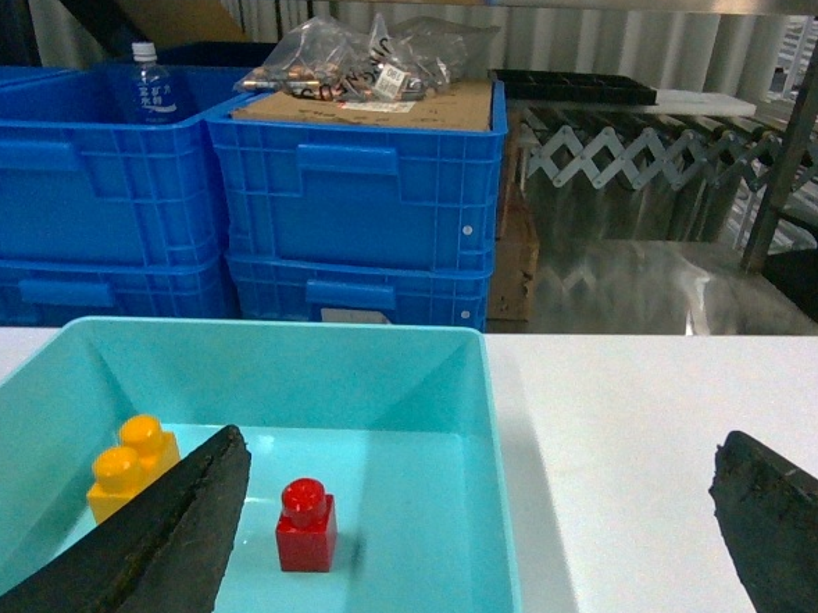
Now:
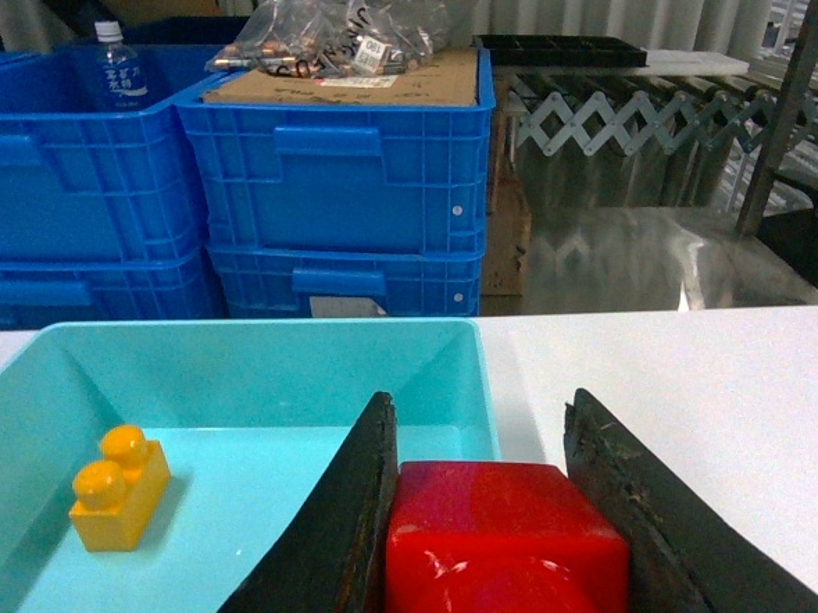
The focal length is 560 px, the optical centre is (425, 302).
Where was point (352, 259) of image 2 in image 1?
[364, 273]
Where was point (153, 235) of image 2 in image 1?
[176, 242]
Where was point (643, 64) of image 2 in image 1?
[653, 103]
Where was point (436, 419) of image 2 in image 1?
[440, 426]
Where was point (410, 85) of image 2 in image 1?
[427, 111]
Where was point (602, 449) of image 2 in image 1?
on the gripper
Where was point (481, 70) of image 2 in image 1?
[495, 99]
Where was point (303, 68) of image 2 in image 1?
[326, 92]
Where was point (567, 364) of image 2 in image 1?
[569, 380]
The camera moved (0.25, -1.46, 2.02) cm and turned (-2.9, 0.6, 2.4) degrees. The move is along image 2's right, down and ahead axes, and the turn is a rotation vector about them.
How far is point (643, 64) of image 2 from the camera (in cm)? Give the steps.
Same point in image 1: (653, 103)
Lens distortion: small
Corrected for the turn = (653, 103) rotated by (2.9, -0.6, -2.4) degrees = (641, 62)
Shift in x = 641 - 643 = -2 px, too small to triangulate
Depth: about 150.8 cm
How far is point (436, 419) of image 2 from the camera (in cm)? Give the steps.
Same point in image 1: (440, 426)
Lens distortion: small
Corrected for the turn = (440, 426) rotated by (2.9, -0.6, -2.4) degrees = (439, 396)
Shift in y = 396 - 419 = -23 px
Pixels from centre = 396 - 302 = 94 px
Depth = (focal length * move down - pixels from centre * move ahead) / shift = (560 * (-1.46) - 94 * 2.02) / (-23) = (-817.6 - 189.88) / (-23) = -1007.48 / (-23) = 43.8 cm
